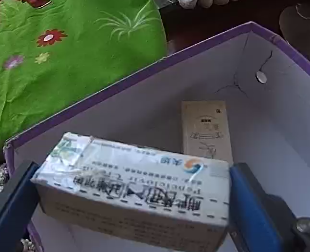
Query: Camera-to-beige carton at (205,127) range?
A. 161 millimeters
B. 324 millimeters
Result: B
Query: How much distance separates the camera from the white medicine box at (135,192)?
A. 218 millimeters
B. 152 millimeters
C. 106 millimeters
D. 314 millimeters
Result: C
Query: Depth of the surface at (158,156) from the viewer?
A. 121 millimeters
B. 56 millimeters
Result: A
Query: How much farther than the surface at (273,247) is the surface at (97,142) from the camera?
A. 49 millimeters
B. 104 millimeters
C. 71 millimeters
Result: A
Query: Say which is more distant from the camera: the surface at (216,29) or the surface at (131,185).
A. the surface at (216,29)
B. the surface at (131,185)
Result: A
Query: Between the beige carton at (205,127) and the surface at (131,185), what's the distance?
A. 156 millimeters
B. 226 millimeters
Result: B
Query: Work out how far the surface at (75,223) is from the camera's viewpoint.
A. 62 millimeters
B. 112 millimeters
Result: B
